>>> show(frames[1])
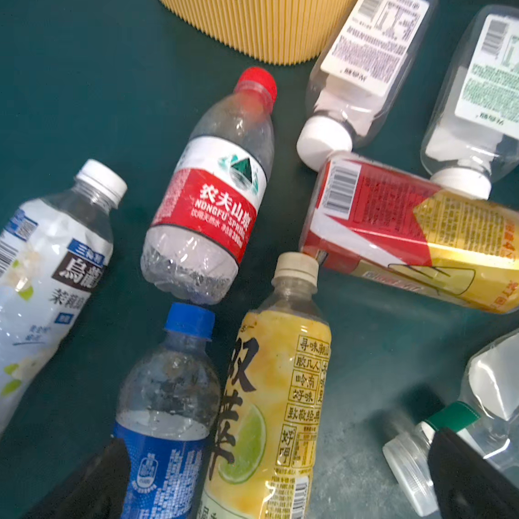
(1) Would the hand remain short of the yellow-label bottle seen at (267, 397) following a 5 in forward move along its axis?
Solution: No
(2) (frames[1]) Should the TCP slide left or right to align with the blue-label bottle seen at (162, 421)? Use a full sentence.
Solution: Measured against the claw, the blue-label bottle seen at (162, 421) lies left.
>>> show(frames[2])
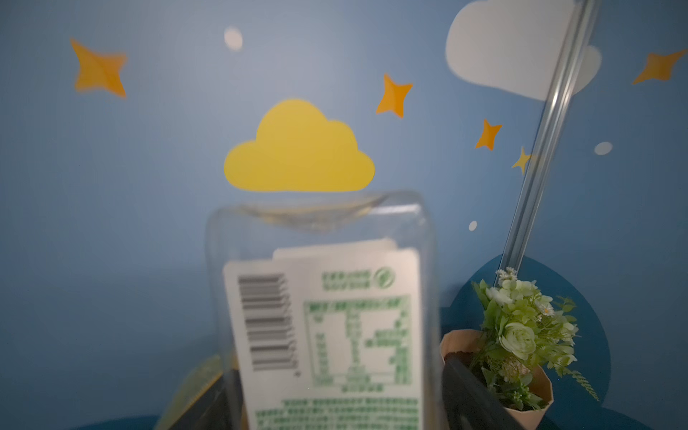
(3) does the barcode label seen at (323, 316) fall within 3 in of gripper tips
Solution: Yes
